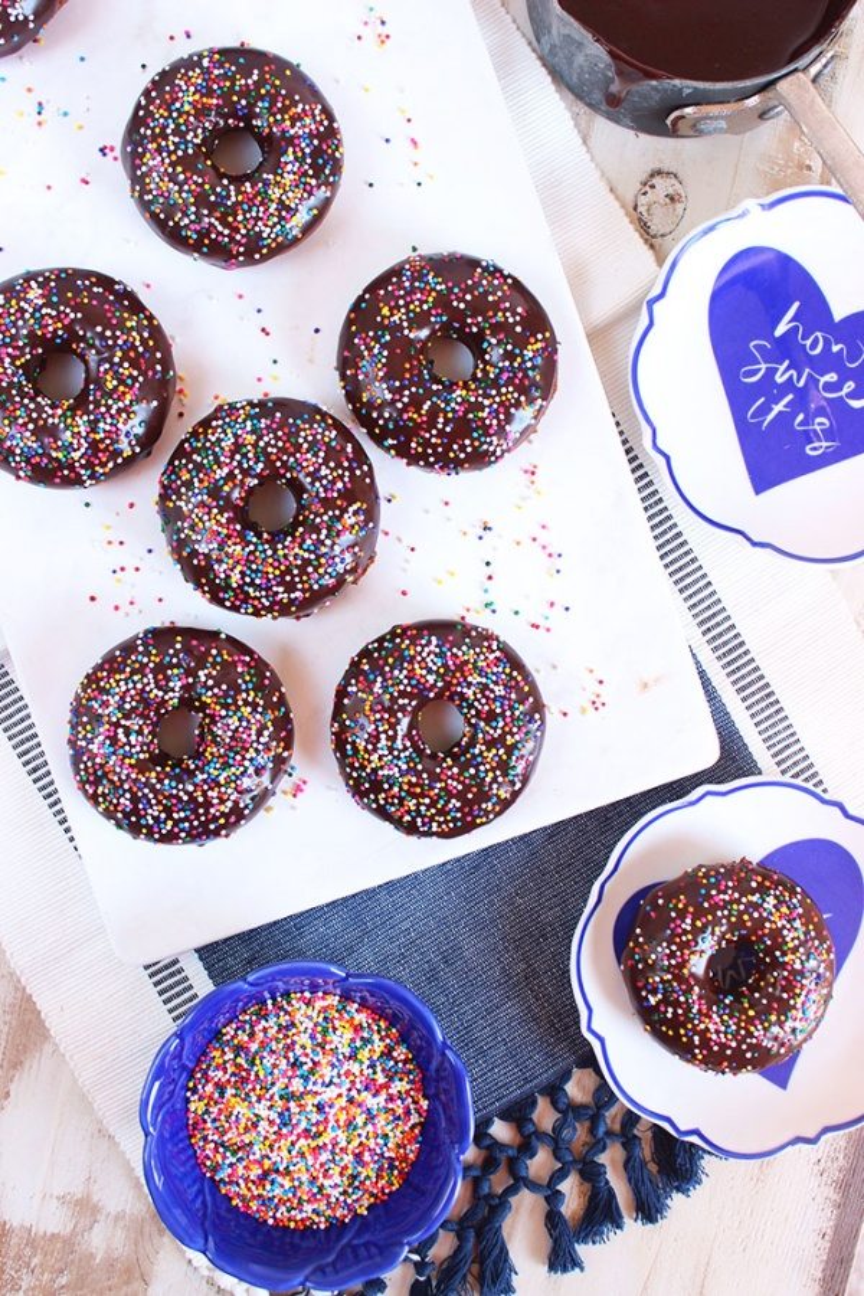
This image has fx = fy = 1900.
<question>Determine the physical width of the chocolate glazed donut at pixel x=414, y=376. No need to be exact. Say it as you would aloud.</question>
<answer>Eight centimetres</answer>
<question>Using depth, how far is the chocolate glazed donut at pixel x=414, y=376 from the knotted tassel at pixel x=641, y=1175? No need to be exact. Say it as you would aloud.</question>
<answer>Thirty-three centimetres</answer>
<question>Estimate depth: the chocolate glazed donut at pixel x=414, y=376. No need to be exact. Say it as you would aloud.</question>
<answer>Sixty-eight centimetres</answer>
